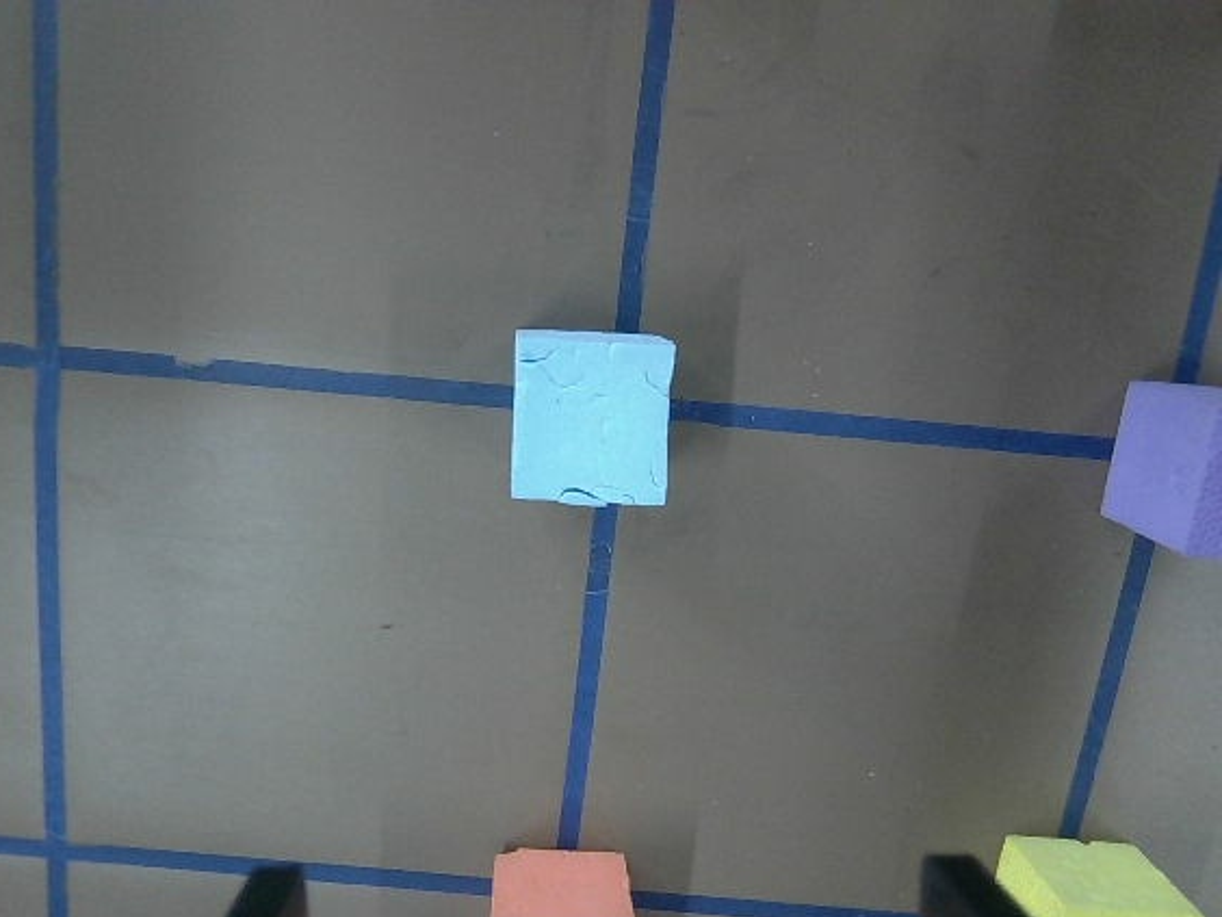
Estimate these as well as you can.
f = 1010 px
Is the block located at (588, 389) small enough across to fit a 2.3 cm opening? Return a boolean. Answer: False
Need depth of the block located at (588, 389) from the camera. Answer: 36.8 cm, roughly.
